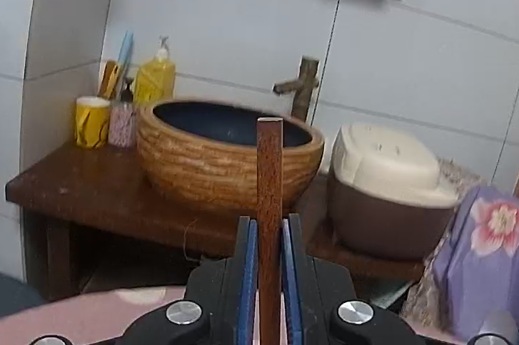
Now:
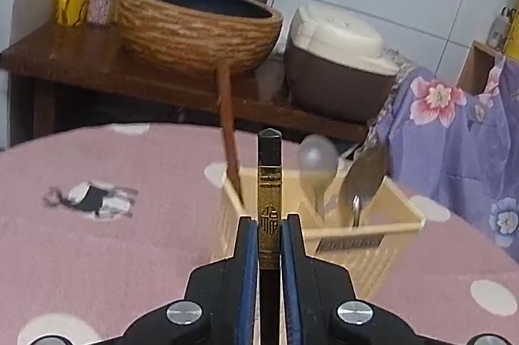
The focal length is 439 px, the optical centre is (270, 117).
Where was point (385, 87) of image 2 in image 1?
[443, 220]
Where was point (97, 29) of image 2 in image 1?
[119, 153]
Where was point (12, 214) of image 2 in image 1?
out of view
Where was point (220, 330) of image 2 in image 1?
on the gripper
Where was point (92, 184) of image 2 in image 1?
out of view
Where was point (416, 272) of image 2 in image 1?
out of view
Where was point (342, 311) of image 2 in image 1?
on the gripper
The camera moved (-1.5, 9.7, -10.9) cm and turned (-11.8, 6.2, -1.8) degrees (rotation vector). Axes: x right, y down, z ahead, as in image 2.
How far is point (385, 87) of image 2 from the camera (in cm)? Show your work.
In image 1: (443, 220)
Lens distortion: too large to triangulate
Depth ≈ 87.2 cm
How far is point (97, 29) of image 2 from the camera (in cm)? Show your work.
In image 1: (119, 153)
Lens distortion: too large to triangulate
Depth ≈ 103.6 cm
